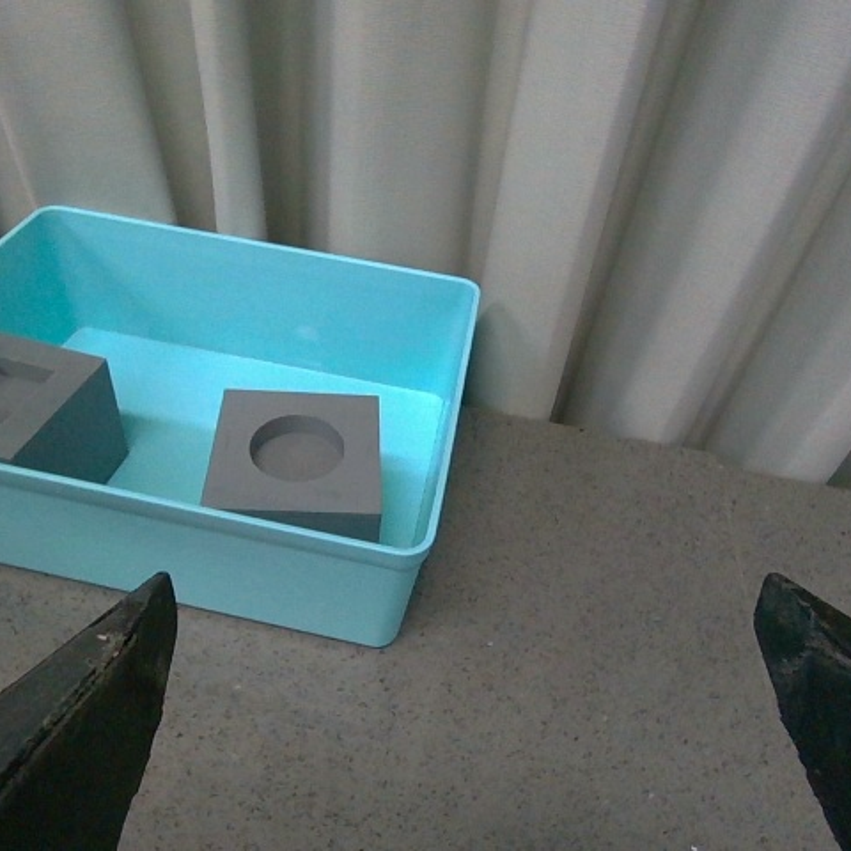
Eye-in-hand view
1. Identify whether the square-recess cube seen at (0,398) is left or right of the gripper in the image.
Left.
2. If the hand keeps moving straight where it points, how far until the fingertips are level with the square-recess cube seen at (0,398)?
27.7cm.
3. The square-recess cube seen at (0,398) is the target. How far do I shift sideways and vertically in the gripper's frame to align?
23.2cm to the left; 11.1cm down.
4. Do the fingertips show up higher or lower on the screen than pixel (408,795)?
Higher.
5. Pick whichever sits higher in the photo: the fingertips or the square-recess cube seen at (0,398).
The square-recess cube seen at (0,398).
